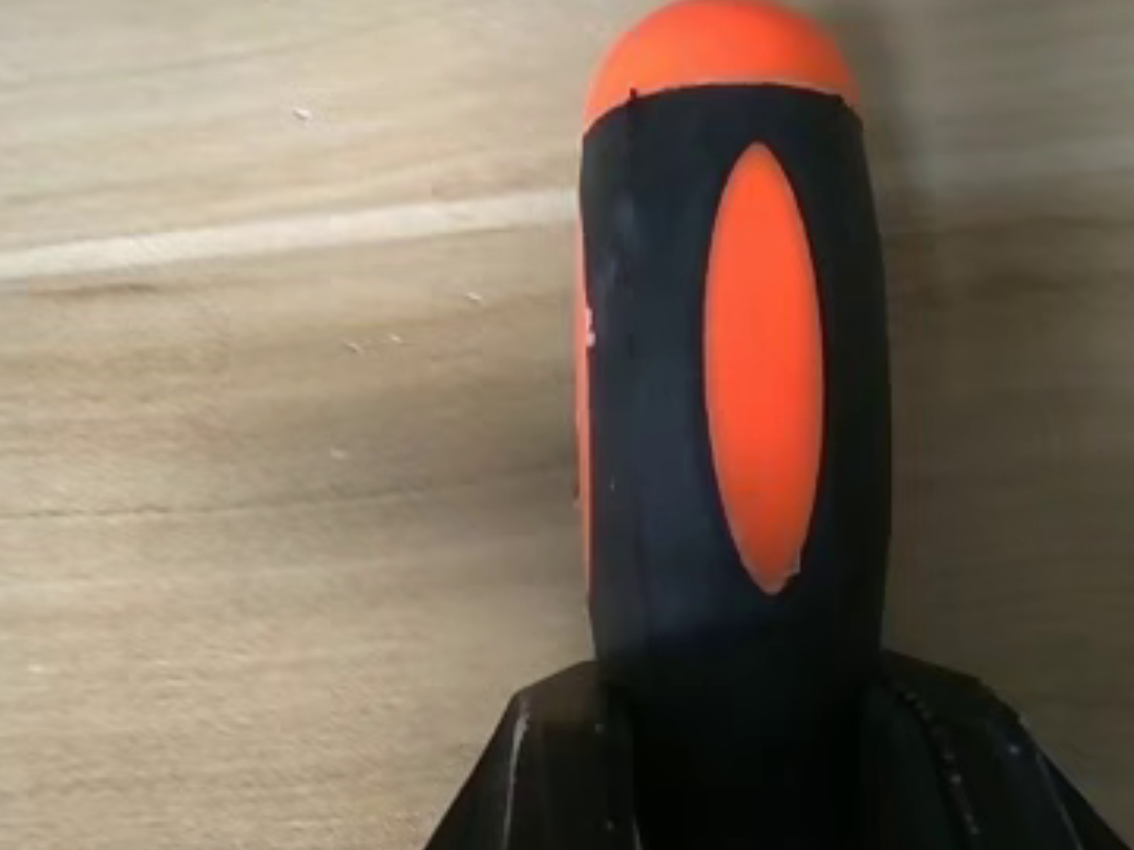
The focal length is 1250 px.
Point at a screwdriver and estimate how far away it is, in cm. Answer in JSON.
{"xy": [735, 366], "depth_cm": 8.8}
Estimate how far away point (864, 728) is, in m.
0.090
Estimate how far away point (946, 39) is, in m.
0.116
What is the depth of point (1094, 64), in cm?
11.5
